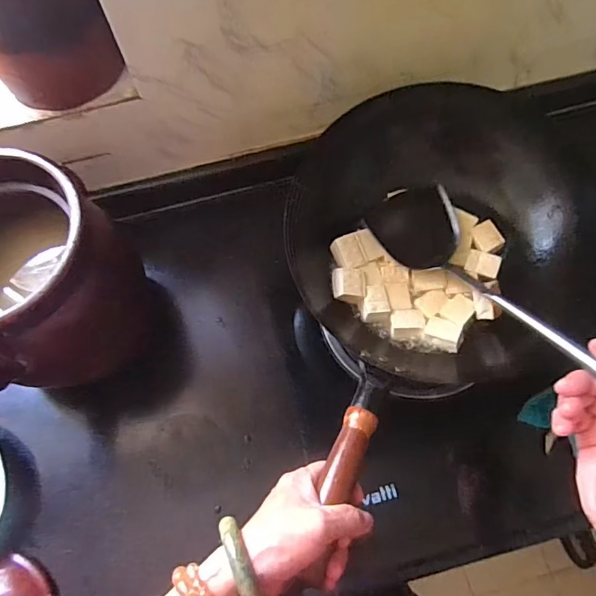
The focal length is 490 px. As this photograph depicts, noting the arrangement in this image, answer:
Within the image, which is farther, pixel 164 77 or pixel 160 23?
pixel 164 77

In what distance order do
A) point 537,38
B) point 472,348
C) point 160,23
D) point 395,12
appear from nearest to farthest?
point 160,23 → point 395,12 → point 472,348 → point 537,38

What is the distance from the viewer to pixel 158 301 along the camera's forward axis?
0.734m

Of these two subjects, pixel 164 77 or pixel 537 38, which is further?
pixel 537 38

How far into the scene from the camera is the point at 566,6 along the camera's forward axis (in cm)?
62.0

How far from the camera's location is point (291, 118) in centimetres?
65.1

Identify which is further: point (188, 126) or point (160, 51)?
point (188, 126)

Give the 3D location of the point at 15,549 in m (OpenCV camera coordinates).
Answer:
(-0.316, 0.282, 0.529)

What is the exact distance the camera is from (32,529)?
1.782 feet

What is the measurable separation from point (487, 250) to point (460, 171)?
0.315ft

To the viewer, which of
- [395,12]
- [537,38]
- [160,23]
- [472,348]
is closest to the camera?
[160,23]

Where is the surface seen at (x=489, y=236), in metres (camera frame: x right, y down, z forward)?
(0.222, -0.070, 0.571)

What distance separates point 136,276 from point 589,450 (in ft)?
1.924

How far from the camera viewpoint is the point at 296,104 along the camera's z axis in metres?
0.633

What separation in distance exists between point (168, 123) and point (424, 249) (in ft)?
1.143

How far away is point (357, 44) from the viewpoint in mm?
566

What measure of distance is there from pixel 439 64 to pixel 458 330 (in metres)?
0.352

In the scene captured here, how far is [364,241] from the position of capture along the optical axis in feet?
1.884

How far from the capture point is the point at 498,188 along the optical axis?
548 millimetres

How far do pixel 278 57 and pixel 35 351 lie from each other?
0.477 m

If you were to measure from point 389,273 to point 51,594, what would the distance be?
512 mm

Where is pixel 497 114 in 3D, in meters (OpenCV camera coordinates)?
(0.215, -0.197, 0.535)

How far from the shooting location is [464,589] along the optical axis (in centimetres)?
125.0
